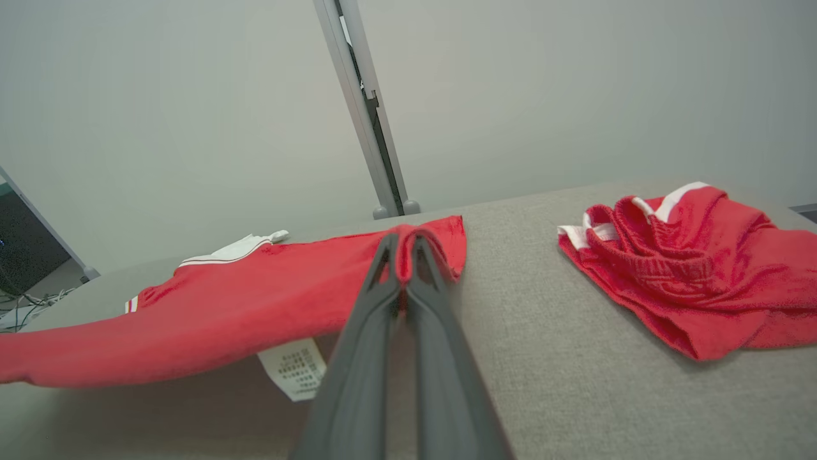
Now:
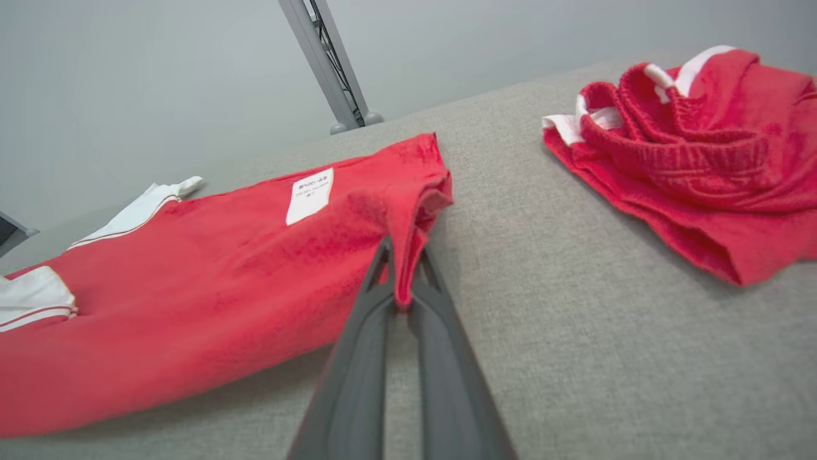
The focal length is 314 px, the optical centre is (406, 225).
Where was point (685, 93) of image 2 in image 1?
[664, 219]
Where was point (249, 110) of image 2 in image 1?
[310, 190]
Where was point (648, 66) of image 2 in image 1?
[634, 198]
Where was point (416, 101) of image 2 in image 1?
[450, 194]
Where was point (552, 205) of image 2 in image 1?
[564, 293]
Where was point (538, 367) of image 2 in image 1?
[552, 412]
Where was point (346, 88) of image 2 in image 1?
[392, 179]
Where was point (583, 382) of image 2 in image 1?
[585, 425]
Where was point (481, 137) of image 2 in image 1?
[509, 235]
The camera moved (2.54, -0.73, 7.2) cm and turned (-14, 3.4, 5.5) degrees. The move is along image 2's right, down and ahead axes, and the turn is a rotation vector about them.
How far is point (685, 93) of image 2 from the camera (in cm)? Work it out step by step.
Same point in image 1: (664, 219)
Lens distortion: too large to triangulate
Depth: about 18.7 cm
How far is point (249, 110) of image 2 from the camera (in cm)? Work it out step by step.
Same point in image 1: (310, 190)
Lens distortion: small
Without the rotation = (310, 190) rotated by (14, -3.4, -5.5) degrees = (276, 118)
Disparity in x = 276 - 249 = 27 px
Pixels from centre = 276 - 406 = -130 px
Depth = (focal length * move right - pixels from centre * move ahead) / disparity = (314 * 2.54 - (-130) * 7.2) / 27 = (797.56 - (-936)) / 27 = 1733.56 / 27 = 64.2 cm
